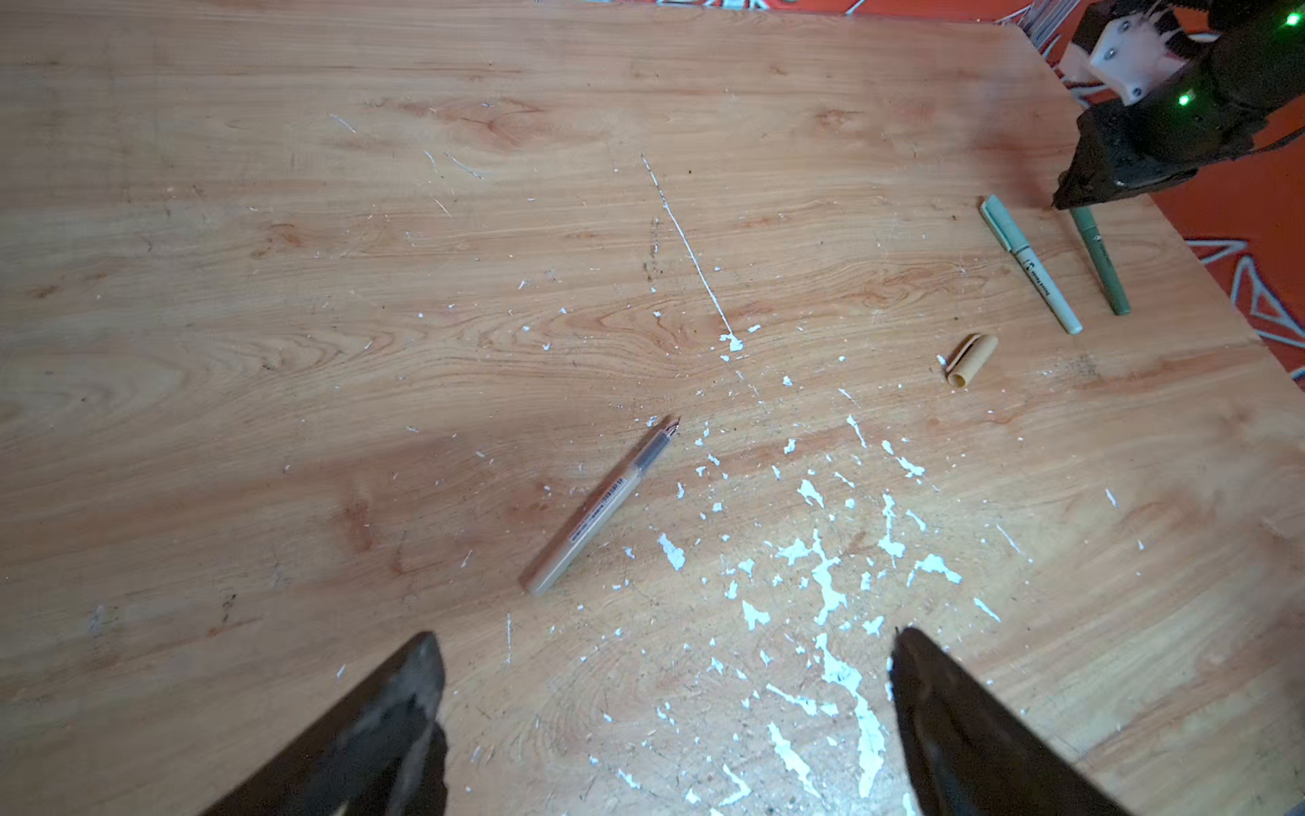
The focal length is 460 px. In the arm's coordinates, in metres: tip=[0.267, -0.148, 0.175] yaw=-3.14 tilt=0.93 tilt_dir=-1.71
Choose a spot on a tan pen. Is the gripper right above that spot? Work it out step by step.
Tan pen: at (564, 548)
Where the gripper would land: (598, 641)
Offset right in the image ~ -0.021 m
Offset up in the image ~ 0.042 m
Image right, in the arm's axes = (cos(yaw), sin(yaw)) = (cos(-3.14), sin(-3.14)) = (-1.000, -0.002)
Image up, in the arm's axes = (-sin(yaw), cos(yaw)) = (0.002, -1.000)
Move = offset right * image right + offset up * image up = -0.021 * (-1.000, -0.002) + 0.042 * (0.002, -1.000) = (0.021, -0.042) m
New position = tip + move = (0.267, -0.148) + (0.021, -0.042) = (0.288, -0.190) m
Length of the move = sqrt(0.021**2 + (-0.042)**2) = 0.047 m
Lined up (within 0.02 m)? 0.047 >= 0.02, so no
